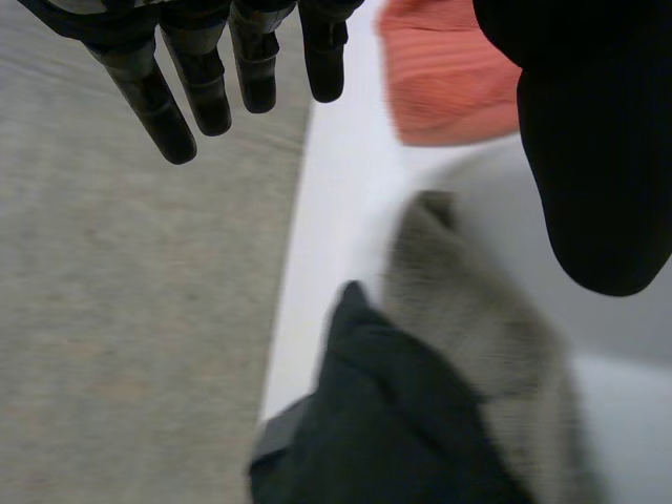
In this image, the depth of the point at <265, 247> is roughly 491 mm.
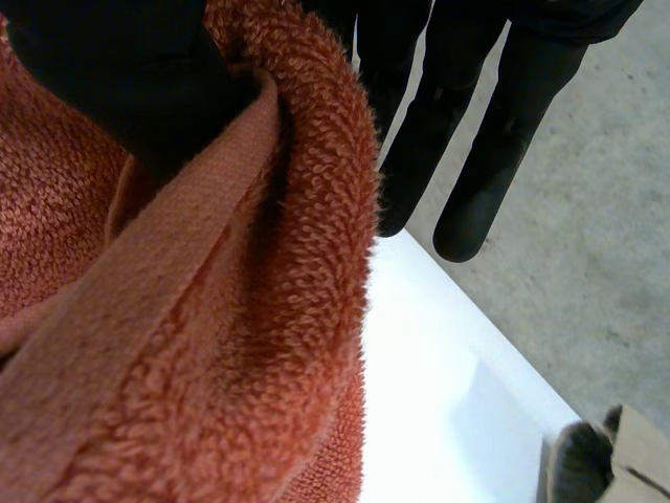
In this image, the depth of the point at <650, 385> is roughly 524 mm.
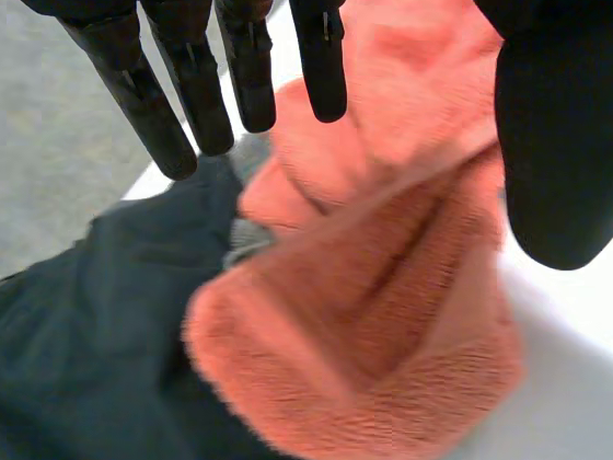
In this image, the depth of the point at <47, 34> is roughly 515 mm.
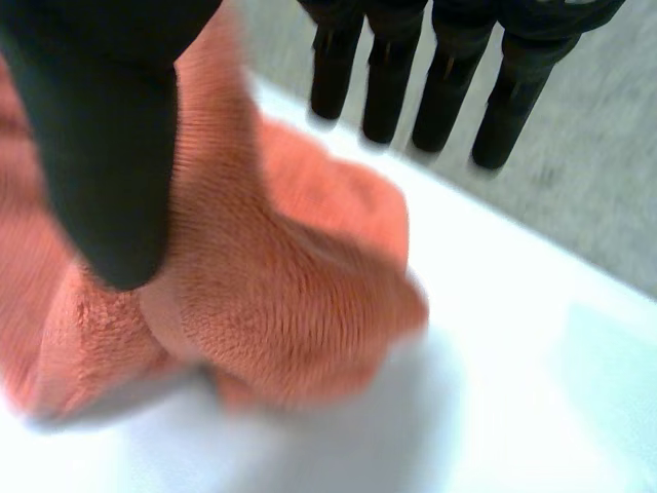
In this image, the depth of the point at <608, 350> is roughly 304 mm.
